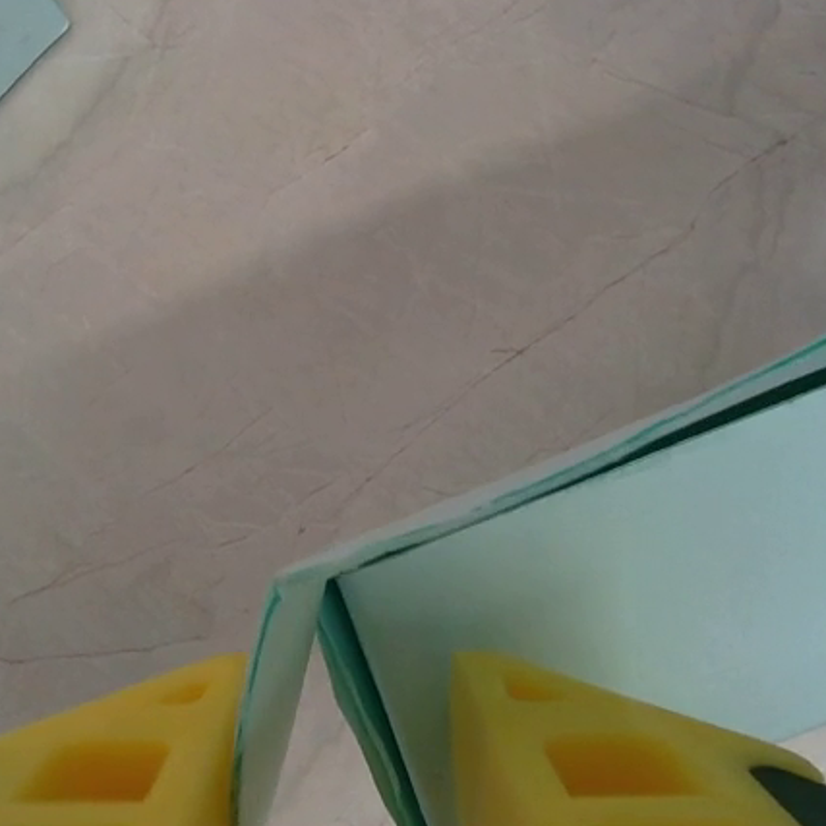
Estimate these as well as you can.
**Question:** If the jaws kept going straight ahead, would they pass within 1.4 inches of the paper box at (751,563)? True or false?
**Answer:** False.

